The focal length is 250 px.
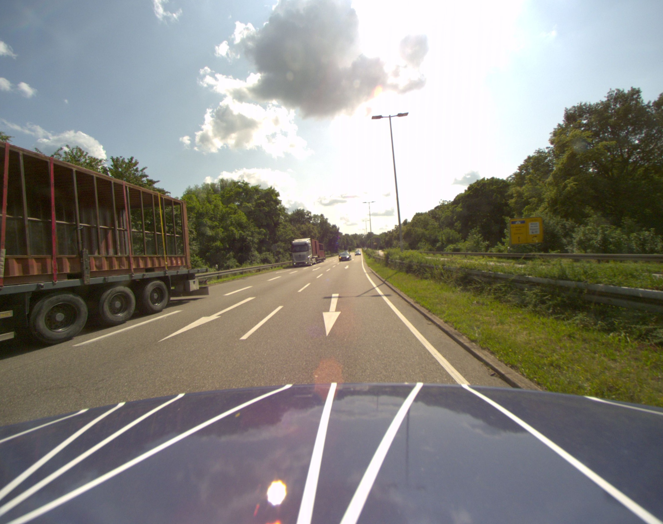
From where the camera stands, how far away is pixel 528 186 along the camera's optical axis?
40704 millimetres

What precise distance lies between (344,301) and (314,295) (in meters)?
1.87

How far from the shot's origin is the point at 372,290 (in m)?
10.9

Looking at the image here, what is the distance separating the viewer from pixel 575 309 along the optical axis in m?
4.16

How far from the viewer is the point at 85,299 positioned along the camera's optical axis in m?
6.35

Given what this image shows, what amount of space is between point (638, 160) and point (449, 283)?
108 feet

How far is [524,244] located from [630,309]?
2227 cm

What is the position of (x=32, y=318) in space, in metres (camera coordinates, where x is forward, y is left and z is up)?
(4.88, 5.63, -1.06)

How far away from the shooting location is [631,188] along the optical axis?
2450 centimetres

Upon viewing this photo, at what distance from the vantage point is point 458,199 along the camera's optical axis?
6708cm

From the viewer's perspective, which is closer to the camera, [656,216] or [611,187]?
[656,216]

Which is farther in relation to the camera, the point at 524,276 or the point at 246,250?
the point at 246,250

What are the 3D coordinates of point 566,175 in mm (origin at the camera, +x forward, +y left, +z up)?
(24598, -23252, 8582)

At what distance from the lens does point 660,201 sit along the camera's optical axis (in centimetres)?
2167

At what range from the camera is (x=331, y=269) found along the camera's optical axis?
25945mm

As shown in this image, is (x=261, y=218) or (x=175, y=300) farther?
(x=261, y=218)

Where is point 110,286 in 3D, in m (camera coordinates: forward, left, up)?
(6.38, 5.49, -0.62)

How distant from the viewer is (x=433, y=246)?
52969mm

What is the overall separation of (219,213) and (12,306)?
2827 centimetres

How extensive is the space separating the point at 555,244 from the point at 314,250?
27836 mm

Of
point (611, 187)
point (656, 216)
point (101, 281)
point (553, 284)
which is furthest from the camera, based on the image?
point (611, 187)

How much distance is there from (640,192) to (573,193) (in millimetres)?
5661

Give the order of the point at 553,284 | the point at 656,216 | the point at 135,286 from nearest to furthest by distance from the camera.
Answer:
the point at 553,284
the point at 135,286
the point at 656,216
